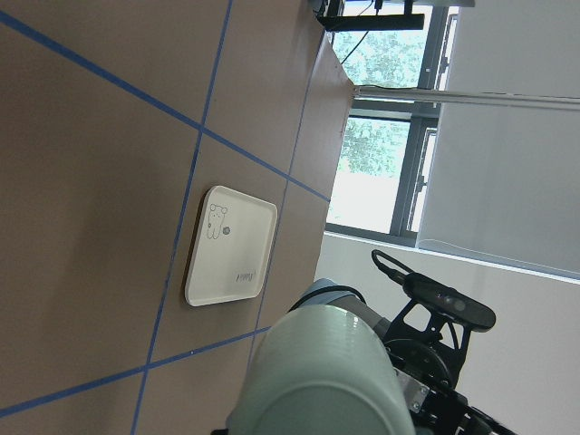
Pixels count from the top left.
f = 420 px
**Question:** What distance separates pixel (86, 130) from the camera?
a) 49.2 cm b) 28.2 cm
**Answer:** a)

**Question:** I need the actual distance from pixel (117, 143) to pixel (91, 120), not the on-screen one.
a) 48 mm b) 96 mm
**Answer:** a)

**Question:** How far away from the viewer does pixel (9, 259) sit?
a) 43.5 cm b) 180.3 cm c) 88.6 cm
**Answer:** a)

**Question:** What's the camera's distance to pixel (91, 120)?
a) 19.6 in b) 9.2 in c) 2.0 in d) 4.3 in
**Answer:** a)

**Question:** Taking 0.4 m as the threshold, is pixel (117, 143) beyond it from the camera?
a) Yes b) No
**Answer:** a)

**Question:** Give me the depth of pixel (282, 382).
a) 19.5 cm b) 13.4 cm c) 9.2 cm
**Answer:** b)

